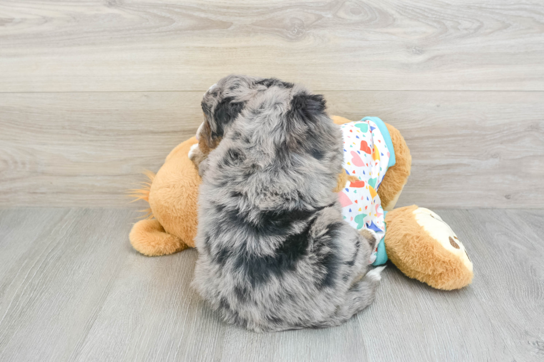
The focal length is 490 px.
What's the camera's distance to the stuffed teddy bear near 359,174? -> 21.0in
